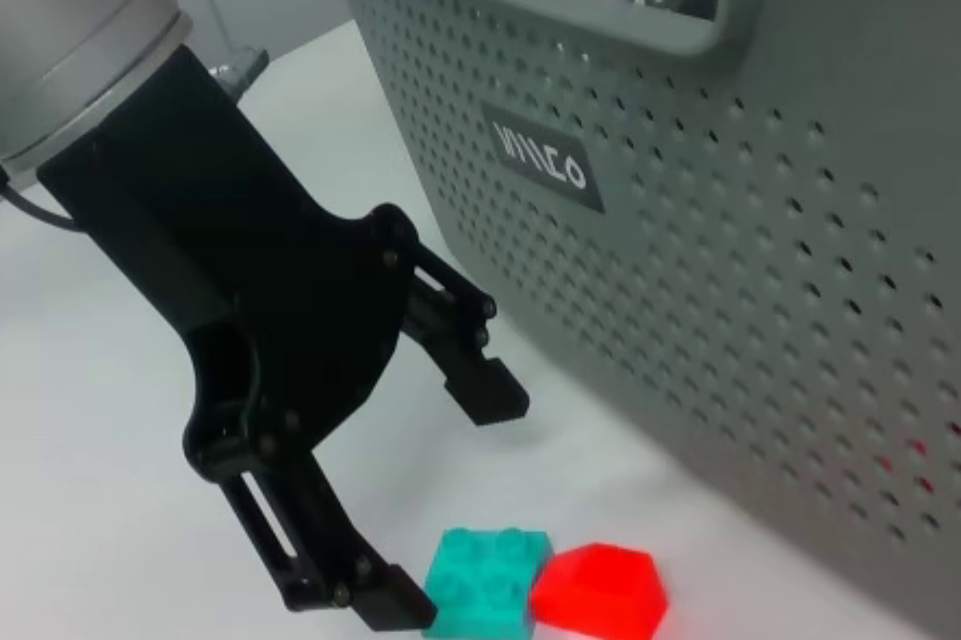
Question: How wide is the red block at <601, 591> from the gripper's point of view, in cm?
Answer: About 2.3 cm.

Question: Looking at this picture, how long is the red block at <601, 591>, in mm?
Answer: About 32 mm.

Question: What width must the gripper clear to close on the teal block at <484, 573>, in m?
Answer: About 0.029 m.

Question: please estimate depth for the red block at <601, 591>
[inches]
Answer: About 13.2 in.

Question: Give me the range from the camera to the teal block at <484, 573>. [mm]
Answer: About 358 mm.

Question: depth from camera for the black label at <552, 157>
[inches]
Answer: About 13.3 in.

